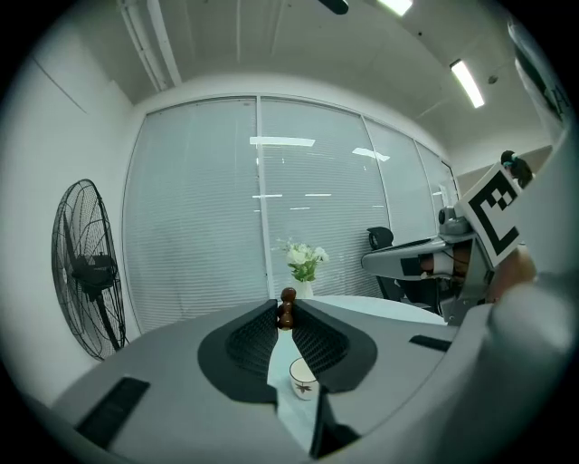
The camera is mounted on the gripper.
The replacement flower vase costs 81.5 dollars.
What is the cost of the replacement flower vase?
81.5 dollars

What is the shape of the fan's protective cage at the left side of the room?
The fan's cage is round.

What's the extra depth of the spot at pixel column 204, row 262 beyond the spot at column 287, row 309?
65.2cm.

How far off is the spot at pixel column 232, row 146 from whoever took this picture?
82.9cm.

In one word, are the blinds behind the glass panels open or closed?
Closed

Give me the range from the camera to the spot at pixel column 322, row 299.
75.6cm.

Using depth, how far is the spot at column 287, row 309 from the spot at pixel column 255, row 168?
93.0cm.

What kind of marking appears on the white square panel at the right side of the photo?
A black, blocky geometric marker

